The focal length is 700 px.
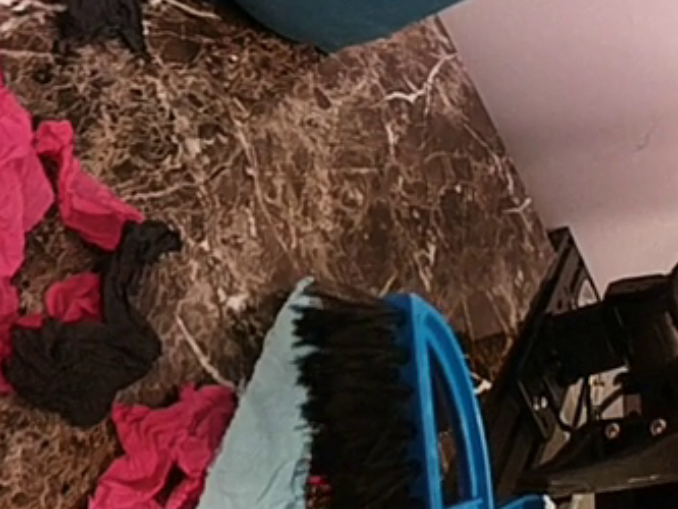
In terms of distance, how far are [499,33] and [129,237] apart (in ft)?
1.98

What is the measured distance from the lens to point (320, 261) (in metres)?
0.39

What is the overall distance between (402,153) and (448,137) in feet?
0.32

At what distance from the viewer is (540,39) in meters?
0.71

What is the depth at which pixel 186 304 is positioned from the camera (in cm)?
30.4

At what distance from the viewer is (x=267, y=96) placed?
40.2 cm

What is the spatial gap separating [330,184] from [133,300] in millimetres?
175

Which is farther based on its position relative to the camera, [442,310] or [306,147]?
[442,310]

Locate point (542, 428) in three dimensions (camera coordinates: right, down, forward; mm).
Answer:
(167, 143, 546)

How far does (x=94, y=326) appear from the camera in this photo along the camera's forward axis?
0.24 meters

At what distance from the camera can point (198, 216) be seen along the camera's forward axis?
1.078 feet

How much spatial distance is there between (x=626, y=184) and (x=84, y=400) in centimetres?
66.1

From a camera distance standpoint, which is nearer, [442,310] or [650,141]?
[442,310]

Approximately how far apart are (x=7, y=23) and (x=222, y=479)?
21.3 cm

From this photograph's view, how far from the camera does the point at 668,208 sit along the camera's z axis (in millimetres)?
728

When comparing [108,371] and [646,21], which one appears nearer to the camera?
[108,371]

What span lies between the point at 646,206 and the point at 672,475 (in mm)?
604

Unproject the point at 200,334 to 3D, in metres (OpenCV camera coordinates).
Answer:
(-0.061, 0.036, 0.305)

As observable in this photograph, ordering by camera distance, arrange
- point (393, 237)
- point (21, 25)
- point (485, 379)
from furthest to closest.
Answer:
1. point (485, 379)
2. point (393, 237)
3. point (21, 25)

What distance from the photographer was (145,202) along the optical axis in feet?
1.00

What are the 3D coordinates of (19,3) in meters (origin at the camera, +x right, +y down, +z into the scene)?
(-0.143, -0.111, 0.275)

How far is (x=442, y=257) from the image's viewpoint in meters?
0.51

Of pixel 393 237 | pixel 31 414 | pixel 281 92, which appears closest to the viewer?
pixel 31 414
